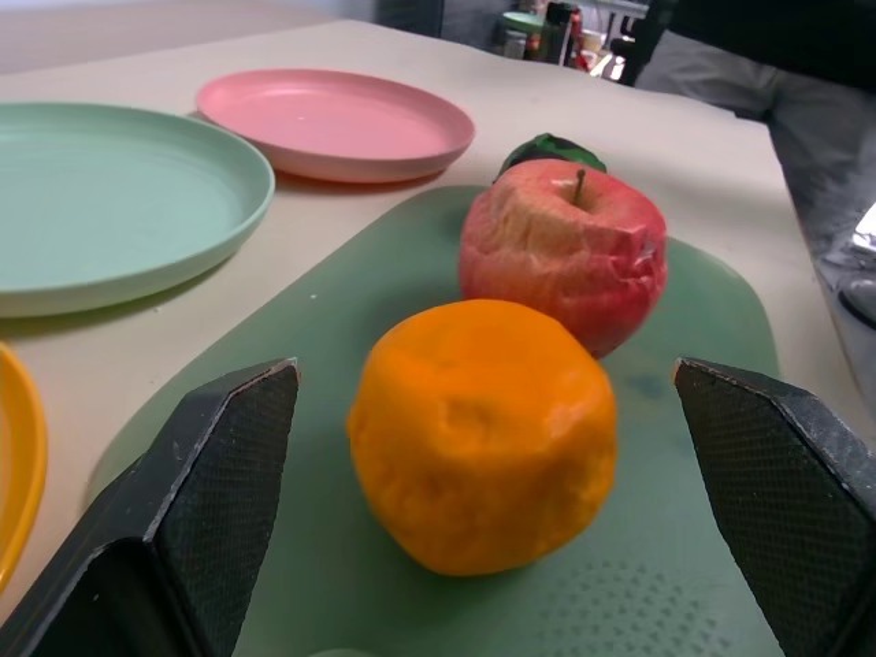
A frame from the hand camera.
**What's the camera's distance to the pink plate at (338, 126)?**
approximately 39.8 cm

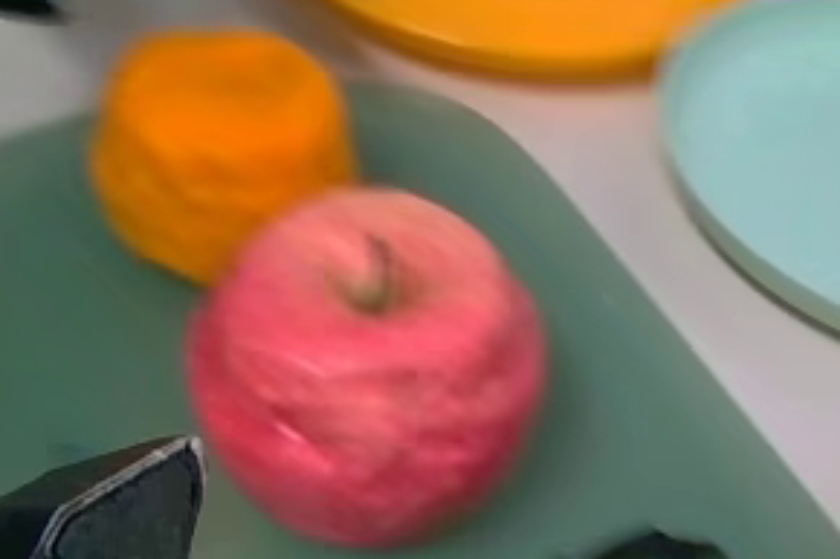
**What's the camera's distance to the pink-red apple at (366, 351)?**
approximately 23.5 cm

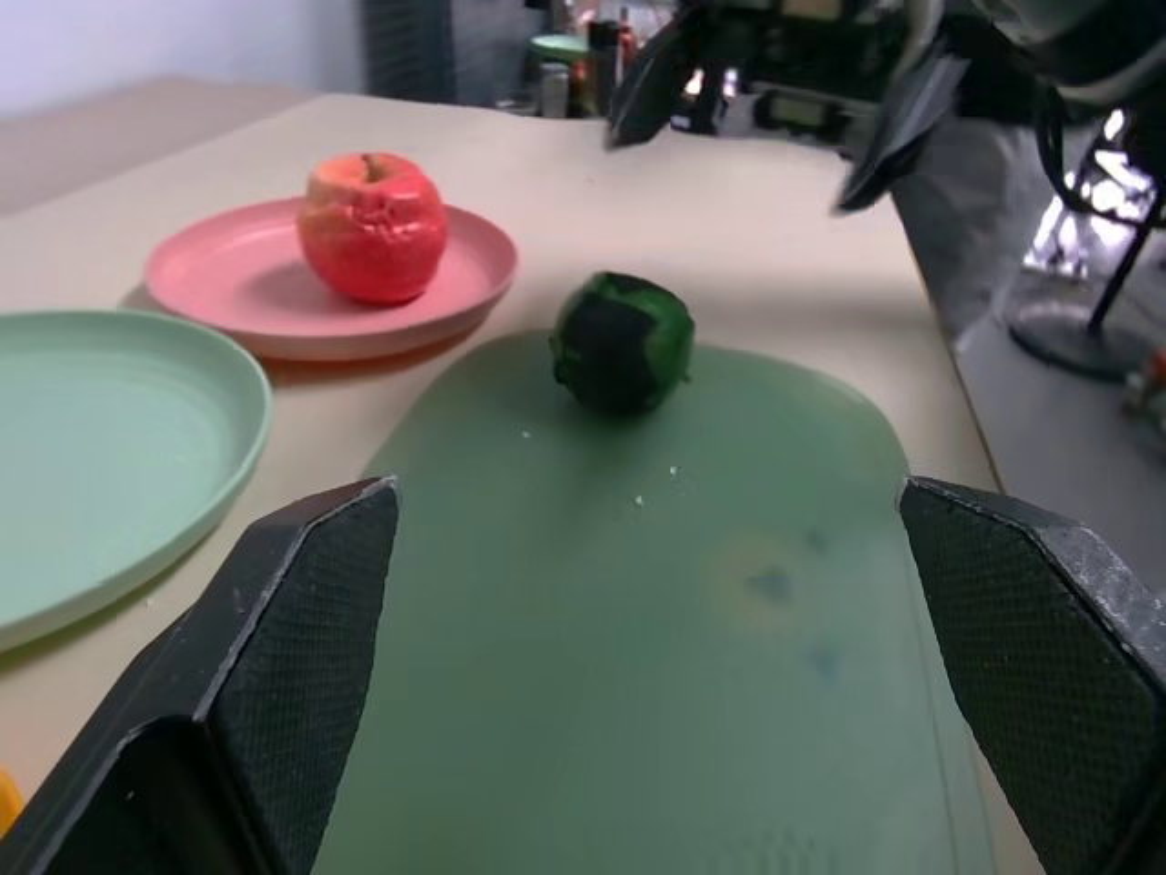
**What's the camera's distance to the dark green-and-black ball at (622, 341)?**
approximately 28.3 cm

